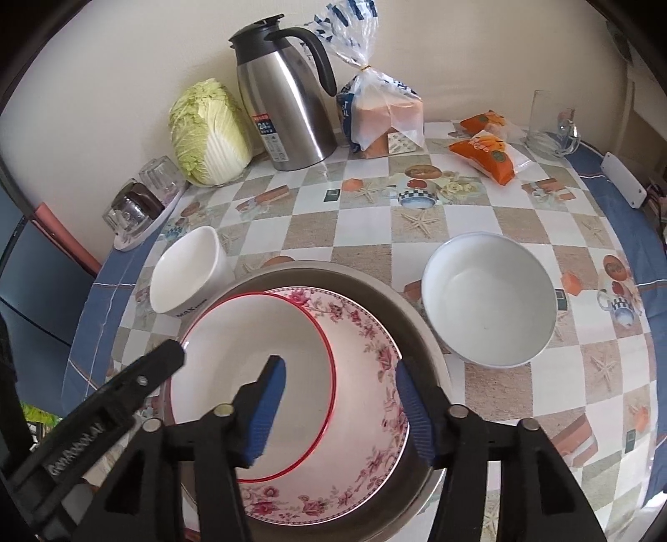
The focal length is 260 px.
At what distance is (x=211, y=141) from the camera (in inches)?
13.44

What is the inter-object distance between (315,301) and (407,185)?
0.723 ft

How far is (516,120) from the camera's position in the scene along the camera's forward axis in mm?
347

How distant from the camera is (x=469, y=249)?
197 millimetres

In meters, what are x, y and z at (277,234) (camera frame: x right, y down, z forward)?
(-0.080, -0.078, 0.328)

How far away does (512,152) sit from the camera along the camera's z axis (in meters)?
0.26

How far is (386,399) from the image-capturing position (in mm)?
163

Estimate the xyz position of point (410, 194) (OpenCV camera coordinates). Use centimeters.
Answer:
(9.4, -13.0, 30.8)

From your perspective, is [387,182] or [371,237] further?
[387,182]

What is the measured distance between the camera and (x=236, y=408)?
76 mm

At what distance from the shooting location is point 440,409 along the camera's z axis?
7.6 cm

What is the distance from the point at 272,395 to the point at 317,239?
0.778 feet

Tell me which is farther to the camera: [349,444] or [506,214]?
[506,214]

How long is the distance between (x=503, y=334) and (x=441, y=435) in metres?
0.16

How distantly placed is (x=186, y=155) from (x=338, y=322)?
16.00 inches

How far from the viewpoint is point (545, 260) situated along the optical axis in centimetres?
21.7

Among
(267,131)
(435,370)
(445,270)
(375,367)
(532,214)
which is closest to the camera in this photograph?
(435,370)

